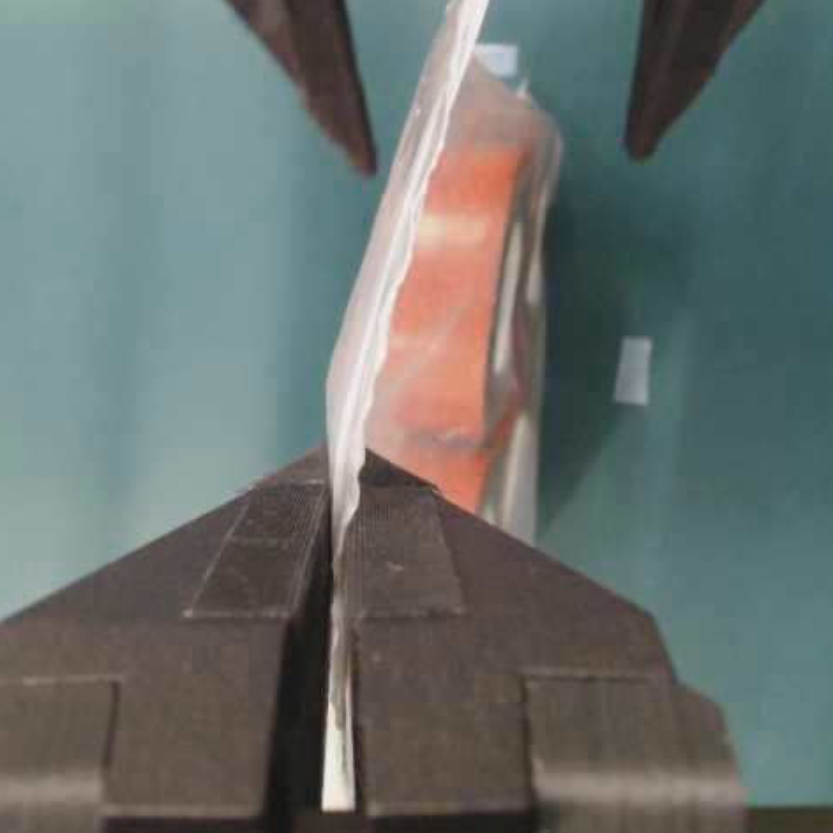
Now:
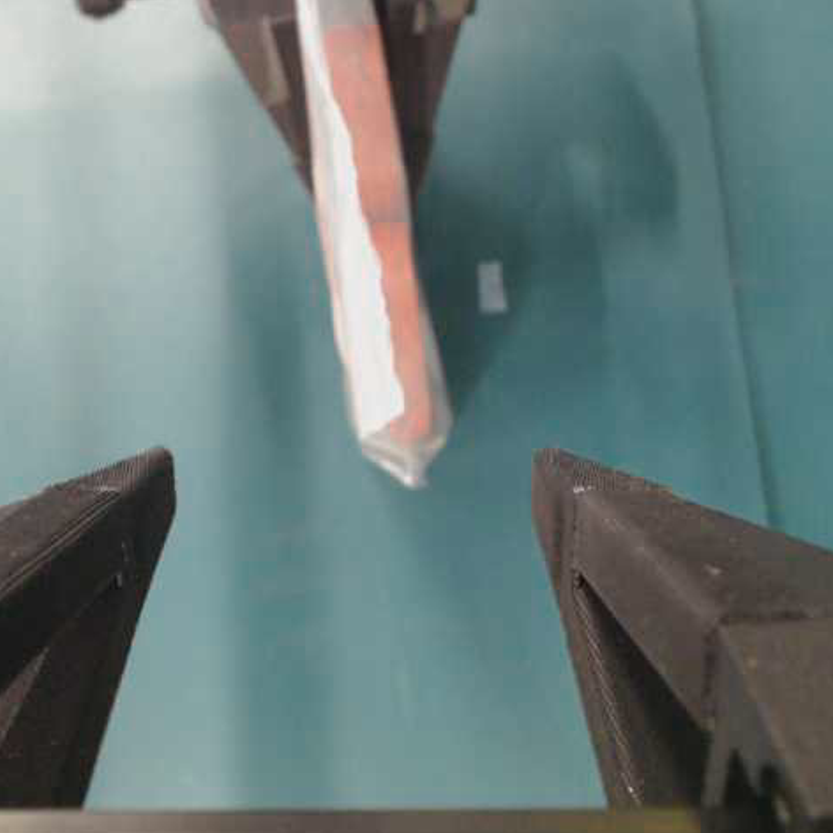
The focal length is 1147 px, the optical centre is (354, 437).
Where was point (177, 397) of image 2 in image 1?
[226, 435]
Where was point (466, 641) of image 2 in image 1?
hidden
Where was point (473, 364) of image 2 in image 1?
[591, 463]
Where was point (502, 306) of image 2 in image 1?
[642, 395]
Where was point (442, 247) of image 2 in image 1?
[582, 305]
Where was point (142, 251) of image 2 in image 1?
[200, 241]
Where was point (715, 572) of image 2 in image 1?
on the gripper
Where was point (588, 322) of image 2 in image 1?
[750, 438]
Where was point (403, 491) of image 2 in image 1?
hidden
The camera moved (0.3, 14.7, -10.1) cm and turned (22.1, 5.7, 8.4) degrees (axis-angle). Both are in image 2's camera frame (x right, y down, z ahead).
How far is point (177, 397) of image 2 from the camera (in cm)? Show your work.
In image 1: (226, 435)
Lens distortion: small
With the camera's turn undone = (226, 435) rotated by (-22.1, -5.7, -8.4) degrees = (128, 934)
Disparity in y = 934 - 397 = 537 px
Pixels from centre = 934 - 437 = 497 px
Depth = (focal length · move down - pixels from centre · move ahead) / disparity = (1147 · 14.7 - 497 · (-10.1)) / 537 = (16860.9 - (-5019.7)) / 537 = 21880.6 / 537 = 40.7 cm
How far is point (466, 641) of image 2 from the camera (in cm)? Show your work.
In image 1: hidden, so can't triangulate
Estimated depth ≈ 38.7 cm
